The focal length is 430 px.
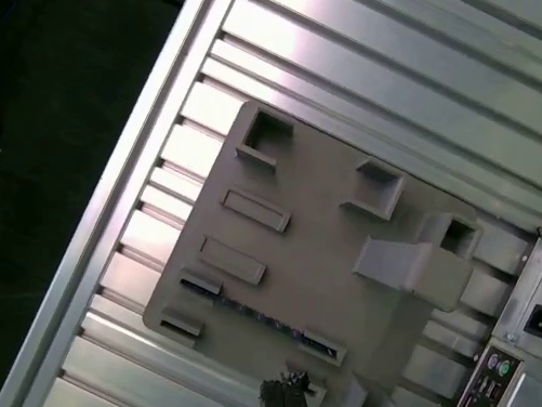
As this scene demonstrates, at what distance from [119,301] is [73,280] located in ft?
0.14

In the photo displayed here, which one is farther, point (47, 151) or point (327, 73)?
point (47, 151)

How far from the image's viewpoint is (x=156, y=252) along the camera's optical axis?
35.6 cm

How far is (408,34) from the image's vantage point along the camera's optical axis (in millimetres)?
372

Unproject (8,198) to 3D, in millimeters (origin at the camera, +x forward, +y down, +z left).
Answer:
(1149, -14, 724)

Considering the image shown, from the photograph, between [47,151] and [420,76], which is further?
[47,151]

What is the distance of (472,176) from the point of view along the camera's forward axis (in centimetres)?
36.9

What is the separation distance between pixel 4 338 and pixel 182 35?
3.746 ft

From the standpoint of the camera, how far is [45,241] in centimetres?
114.9

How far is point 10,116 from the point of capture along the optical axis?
3.812 feet

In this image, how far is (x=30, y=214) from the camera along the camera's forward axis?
3.772ft

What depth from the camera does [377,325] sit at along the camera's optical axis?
0.35 metres

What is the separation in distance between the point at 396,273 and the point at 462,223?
10.9 centimetres

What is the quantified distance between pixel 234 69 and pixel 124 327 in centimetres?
23.7

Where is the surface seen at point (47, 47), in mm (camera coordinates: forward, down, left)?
(1178, -430, 618)

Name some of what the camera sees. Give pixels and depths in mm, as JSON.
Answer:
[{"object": "grey plastic holder tray", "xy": [321, 236], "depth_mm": 355}]

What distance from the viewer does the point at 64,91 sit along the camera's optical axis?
117.2 cm

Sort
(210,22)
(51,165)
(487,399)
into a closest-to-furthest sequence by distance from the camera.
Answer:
(487,399), (210,22), (51,165)
